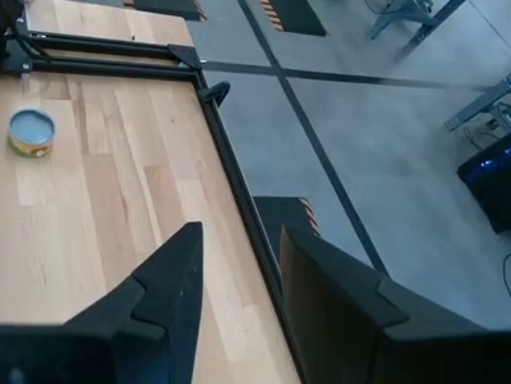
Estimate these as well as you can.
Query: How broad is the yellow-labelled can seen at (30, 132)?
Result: ~6.1 cm.
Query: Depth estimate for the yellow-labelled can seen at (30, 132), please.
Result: ~58.1 cm.
